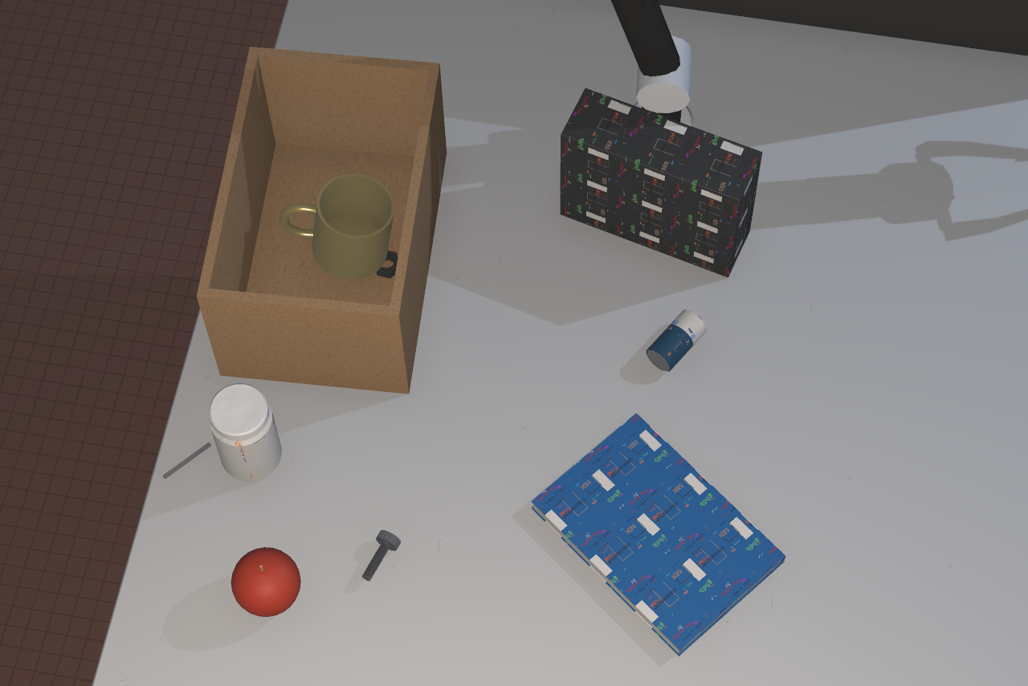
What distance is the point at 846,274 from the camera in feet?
7.548

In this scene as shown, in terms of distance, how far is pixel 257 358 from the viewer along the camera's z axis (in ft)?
7.250

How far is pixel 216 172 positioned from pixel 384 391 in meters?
1.169

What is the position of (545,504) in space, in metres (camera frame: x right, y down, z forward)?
(0.032, 0.162, 2.162)

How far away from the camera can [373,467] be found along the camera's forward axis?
7.227ft

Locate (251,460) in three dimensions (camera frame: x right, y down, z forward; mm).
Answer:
(-262, 117, 2150)

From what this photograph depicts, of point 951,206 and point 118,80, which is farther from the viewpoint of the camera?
point 118,80

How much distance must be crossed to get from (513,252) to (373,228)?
15.2 cm

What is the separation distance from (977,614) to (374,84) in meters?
0.821

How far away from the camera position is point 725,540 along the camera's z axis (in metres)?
2.141

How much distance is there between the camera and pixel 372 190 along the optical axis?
2.265 m

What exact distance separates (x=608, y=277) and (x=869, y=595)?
0.442 m

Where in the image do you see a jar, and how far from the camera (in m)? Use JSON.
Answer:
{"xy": [245, 432], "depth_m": 2.102}

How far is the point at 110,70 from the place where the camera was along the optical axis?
11.202 ft

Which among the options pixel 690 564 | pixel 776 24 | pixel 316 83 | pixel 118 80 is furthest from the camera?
pixel 118 80

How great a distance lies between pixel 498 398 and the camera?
2238mm

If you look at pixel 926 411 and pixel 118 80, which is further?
pixel 118 80

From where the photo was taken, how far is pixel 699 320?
7.356 feet
